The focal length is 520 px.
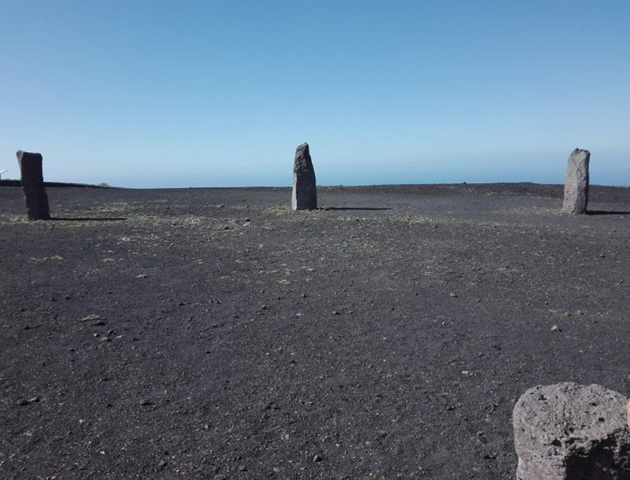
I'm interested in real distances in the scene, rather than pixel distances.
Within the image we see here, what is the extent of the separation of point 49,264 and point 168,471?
6322mm

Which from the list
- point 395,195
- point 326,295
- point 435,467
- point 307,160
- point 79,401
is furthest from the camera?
point 395,195

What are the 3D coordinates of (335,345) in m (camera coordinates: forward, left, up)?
(5.08, -0.19, -1.02)

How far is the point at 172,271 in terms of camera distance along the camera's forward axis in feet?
26.6

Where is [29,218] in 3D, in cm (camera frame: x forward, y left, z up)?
(1356, 739, 56)

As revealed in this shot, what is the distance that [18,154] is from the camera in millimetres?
13484

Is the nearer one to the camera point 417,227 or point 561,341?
point 561,341

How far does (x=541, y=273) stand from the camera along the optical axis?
7.86 meters

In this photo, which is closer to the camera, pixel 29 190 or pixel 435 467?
pixel 435 467

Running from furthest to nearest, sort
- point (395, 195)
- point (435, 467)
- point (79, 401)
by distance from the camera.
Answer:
point (395, 195) → point (79, 401) → point (435, 467)

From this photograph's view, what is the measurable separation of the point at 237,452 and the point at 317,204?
14891 millimetres

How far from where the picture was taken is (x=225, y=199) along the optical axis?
1984 cm

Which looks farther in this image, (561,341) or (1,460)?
(561,341)

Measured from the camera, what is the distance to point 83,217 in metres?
14.3

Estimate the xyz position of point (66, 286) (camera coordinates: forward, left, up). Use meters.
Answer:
(7.14, 3.39, -0.63)

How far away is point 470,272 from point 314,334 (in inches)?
139

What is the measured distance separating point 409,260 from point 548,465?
6312mm

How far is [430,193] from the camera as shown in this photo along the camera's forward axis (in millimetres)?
21406

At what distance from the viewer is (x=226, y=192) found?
2294cm

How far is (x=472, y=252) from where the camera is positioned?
30.8ft

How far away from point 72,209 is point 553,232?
1365 centimetres

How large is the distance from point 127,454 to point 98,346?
1.95m

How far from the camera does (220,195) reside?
21516 mm
